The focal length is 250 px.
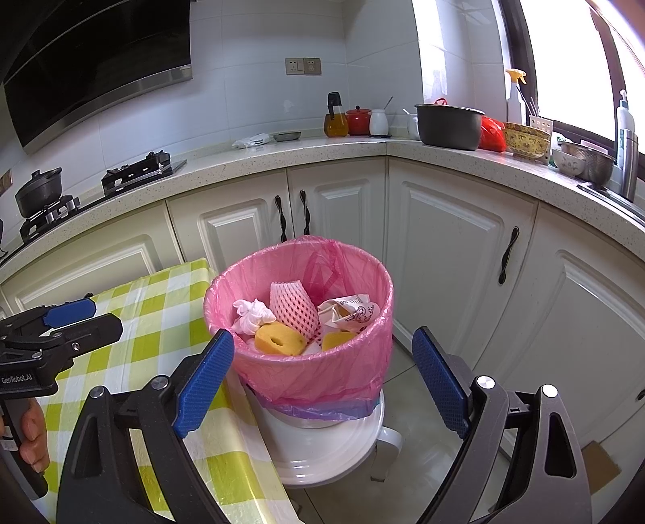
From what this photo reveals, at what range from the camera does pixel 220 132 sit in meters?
0.90

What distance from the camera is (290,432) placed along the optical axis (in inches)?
12.63

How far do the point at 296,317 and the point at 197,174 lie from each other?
358 mm

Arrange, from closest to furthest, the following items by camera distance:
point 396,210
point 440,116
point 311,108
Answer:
1. point 440,116
2. point 396,210
3. point 311,108

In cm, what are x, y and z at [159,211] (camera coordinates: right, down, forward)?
(-37.3, -12.6, 46.4)

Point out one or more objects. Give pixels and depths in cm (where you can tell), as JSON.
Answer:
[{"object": "grey pot", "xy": [450, 125], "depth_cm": 44.7}, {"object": "green-and-white checked tablecloth", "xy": [153, 323], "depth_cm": 35.3}, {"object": "white crumpled tissue", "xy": [252, 315], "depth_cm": 33.7}, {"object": "pink foam net", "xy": [292, 308]}, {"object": "pink liner", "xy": [355, 363], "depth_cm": 23.1}, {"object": "stove", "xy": [137, 169], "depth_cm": 54.7}]

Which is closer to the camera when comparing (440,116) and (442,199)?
(440,116)

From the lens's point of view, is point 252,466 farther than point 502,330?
No

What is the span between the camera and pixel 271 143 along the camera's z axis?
0.91 m

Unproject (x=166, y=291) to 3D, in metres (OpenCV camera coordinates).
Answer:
(-0.320, 0.051, 0.433)

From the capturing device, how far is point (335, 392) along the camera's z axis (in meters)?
0.25

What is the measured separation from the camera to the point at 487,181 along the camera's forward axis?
15.46 inches

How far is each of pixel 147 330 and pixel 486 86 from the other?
53.07 inches

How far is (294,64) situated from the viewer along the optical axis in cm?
86.0

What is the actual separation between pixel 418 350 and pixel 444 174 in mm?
512

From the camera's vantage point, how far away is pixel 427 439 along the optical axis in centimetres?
64.2

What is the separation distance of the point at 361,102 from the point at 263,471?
127.7 centimetres

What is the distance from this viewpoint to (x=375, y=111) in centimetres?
79.6
